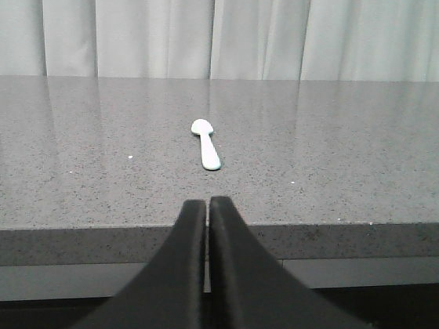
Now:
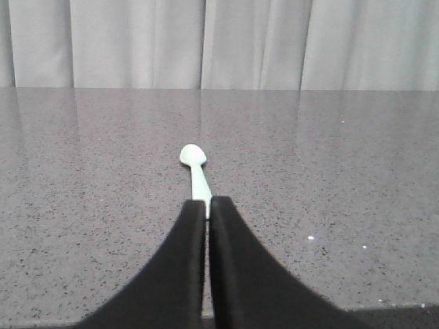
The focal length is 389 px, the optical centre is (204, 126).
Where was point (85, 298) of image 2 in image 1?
[124, 212]
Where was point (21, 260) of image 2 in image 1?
[74, 191]
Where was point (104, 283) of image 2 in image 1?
[137, 205]
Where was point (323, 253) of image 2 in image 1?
[301, 192]
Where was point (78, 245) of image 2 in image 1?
[115, 183]
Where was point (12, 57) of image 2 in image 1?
[45, 50]
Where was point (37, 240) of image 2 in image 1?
[84, 180]
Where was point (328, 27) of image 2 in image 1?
[324, 23]
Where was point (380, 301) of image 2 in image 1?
[339, 219]
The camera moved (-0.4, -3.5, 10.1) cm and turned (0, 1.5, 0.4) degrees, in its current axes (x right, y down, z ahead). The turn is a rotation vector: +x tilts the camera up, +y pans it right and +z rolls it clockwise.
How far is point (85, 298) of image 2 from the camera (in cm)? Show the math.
Match in image 1: (124, 212)
Lens distortion: small
Without the rotation = (124, 212) rotated by (0, -1.5, -0.4) degrees = (114, 213)
Shift in y = 213 - 298 = -85 px
Pixels from centre = 213 - 126 = 87 px
Depth = (focal length × move down - pixels from centre × move ahead) / shift = (389 × (-3.5) - 87 × 10.1) / (-85) = (-1361.5 - 878.7) / (-85) = -2240.2 / (-85) = 26.4 cm
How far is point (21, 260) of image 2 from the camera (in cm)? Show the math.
Match in image 1: (74, 191)
Lens distortion: small
Without the rotation = (74, 191) rotated by (0, -1.5, -0.4) degrees = (63, 193)
Shift in y = 193 - 260 = -67 px
Pixels from centre = 193 - 126 = 67 px
Depth = (focal length × move down - pixels from centre × move ahead) / shift = (389 × (-3.5) - 67 × 10.1) / (-67) = (-1361.5 - 676.7) / (-67) = -2038.2 / (-67) = 30.4 cm
